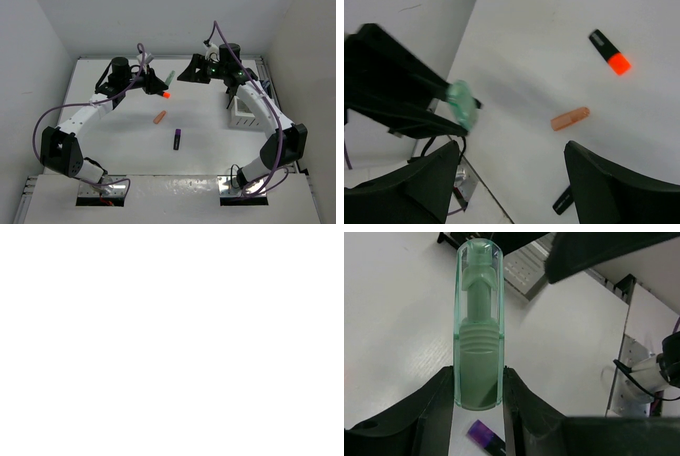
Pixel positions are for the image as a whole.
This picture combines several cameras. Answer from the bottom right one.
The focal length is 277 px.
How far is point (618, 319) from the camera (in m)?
0.658
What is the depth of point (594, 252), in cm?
13.5
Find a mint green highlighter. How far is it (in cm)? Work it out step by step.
Pixel: (478, 325)
Endpoints: (478, 238), (478, 410)
Size in the image = 410 - 238 = 172 px
Physical size ≈ 9.6 cm
Distance = focal length * physical size / size in the image = 277 * 9.6 / 172 = 15.5 cm
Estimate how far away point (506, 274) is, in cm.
52.2
